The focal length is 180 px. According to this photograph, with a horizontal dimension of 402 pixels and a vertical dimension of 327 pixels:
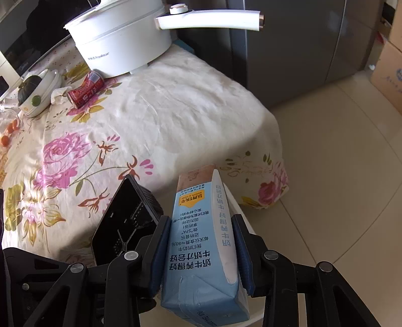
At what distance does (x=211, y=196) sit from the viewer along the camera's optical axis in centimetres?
10.6

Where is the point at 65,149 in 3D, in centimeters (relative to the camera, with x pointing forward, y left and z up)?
(28.2, 25.2, 3.8)

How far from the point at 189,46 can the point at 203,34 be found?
168mm

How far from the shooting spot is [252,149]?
259mm

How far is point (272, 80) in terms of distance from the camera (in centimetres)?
47.6

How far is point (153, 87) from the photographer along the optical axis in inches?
12.30

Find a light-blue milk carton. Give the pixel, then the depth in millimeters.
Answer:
(201, 239), 82 millimeters

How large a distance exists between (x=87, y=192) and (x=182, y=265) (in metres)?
0.22

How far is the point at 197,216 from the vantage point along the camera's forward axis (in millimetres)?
95

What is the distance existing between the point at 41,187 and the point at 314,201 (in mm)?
666

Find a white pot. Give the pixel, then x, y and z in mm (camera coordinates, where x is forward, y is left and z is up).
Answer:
(120, 43), at (278, 157, 244)

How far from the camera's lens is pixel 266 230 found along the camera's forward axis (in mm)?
462

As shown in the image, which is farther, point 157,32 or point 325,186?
point 325,186

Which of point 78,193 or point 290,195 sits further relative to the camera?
point 290,195

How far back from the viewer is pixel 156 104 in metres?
0.29

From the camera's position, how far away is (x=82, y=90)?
12.27 inches

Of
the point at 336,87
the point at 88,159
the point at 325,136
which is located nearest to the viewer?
the point at 88,159

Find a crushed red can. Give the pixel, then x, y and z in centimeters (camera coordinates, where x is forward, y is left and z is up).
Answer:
(85, 89), at (31.4, 24.4, 16.7)

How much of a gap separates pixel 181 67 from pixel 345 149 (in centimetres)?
59.8

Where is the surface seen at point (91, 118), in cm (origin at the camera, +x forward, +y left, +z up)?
(30.6, 21.0, 9.7)
